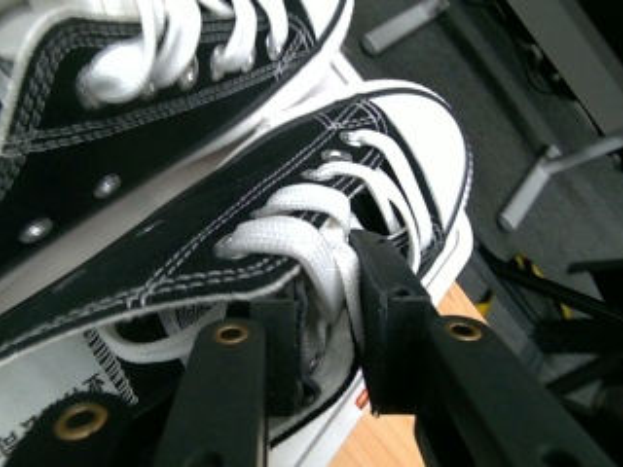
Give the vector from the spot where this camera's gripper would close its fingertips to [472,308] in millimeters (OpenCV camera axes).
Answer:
(167, 73, 344)

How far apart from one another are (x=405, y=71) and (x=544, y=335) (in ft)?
3.311

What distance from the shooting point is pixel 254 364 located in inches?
2.42

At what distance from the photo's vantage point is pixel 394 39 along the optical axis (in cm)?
151.0

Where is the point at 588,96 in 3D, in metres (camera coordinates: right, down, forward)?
(0.817, -0.406, 1.294)

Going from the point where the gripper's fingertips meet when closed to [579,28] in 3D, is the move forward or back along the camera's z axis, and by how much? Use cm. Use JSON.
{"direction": "forward", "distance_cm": 107.0}

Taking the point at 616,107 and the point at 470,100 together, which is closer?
the point at 616,107

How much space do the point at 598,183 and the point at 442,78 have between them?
901mm

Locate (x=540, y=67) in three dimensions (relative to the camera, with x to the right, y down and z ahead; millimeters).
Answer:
(967, -707, 1847)

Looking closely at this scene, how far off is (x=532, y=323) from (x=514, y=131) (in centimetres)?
75.4

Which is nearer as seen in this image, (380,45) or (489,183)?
(380,45)

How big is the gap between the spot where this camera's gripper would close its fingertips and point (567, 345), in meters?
1.532

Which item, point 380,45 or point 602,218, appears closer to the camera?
point 380,45

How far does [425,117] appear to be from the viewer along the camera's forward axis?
0.180 meters

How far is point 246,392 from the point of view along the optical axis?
0.185 ft

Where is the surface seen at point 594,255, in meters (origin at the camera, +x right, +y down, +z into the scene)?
(1.141, 0.090, 1.772)

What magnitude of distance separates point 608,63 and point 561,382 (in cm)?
90.3

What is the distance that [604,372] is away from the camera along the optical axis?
3.946 feet

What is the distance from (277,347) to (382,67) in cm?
152.9

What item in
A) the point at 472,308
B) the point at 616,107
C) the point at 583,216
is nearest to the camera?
the point at 472,308

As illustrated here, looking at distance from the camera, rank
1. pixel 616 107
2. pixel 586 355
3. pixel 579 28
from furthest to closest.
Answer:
pixel 586 355 → pixel 616 107 → pixel 579 28

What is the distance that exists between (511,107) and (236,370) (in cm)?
193.8

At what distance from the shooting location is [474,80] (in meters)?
1.673

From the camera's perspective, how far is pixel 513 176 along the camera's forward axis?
5.387 feet

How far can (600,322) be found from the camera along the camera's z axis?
1288mm

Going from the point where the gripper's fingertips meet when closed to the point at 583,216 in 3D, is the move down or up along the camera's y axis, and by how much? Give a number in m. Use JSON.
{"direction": "up", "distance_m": 0.074}

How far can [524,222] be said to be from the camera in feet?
5.289
